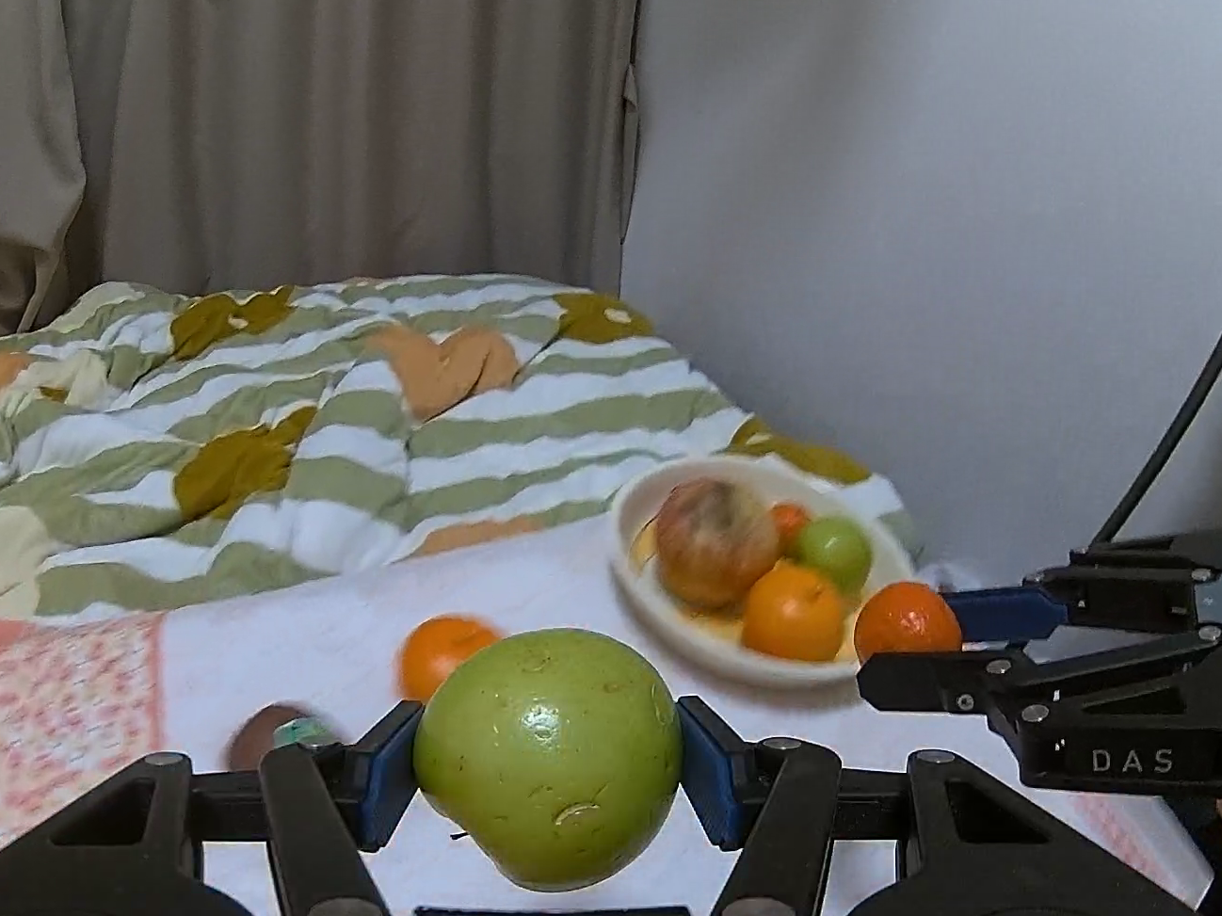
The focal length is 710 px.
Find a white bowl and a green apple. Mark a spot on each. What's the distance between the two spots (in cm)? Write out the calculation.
White bowl: at (701, 645), depth ≈ 35.2 cm
Green apple: at (550, 743), depth ≈ 11.9 cm
Offset across the image ≈ 7.8 cm
Depth offset = 35.2 - 11.9 = 23.3 cm
Distance = √(offset across the image² + depth offset²) = √(7.8² + 23.3²) = 24.6 cm
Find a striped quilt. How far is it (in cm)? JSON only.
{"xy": [152, 449], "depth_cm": 75.1}
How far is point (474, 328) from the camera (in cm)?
105.3
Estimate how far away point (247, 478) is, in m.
0.725
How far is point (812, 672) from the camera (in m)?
0.341
